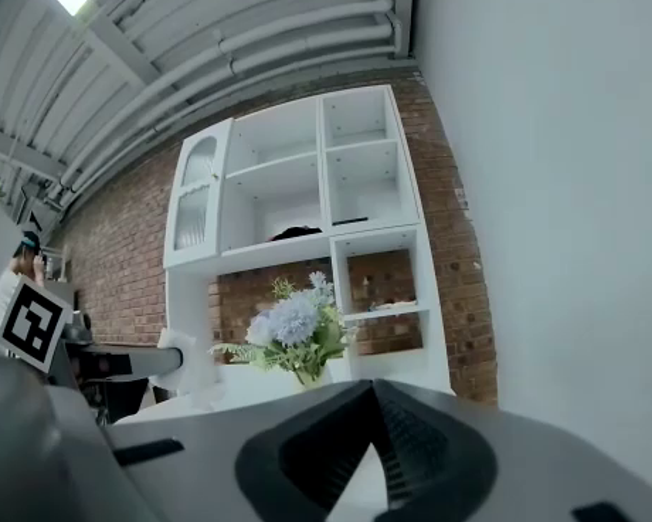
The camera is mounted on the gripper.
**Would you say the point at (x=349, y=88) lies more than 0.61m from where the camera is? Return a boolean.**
true

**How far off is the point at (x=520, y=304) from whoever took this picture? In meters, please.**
About 0.514m from the camera.

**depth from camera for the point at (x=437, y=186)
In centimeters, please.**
Somewhere near 90.4cm.

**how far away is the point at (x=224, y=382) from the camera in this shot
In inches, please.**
34.6in.

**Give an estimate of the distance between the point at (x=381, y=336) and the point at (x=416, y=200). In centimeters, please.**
Roughly 56.0cm.

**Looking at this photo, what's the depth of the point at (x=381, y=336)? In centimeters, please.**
The camera is 83.9cm from the point at (x=381, y=336).

